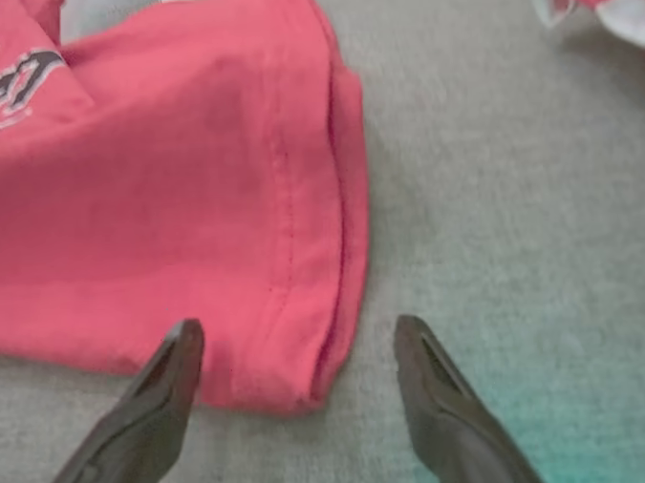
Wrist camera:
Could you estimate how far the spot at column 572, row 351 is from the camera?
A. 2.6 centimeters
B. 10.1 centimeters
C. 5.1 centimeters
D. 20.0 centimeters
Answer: B.
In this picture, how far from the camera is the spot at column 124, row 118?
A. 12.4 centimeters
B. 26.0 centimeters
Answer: A.
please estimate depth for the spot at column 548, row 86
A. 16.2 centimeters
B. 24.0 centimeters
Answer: A.
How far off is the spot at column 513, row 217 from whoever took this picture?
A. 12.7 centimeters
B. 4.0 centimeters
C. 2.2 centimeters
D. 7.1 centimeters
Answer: A.
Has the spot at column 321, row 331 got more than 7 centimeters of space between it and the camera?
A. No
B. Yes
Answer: B.
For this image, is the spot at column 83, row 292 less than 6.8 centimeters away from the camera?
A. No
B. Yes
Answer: A.
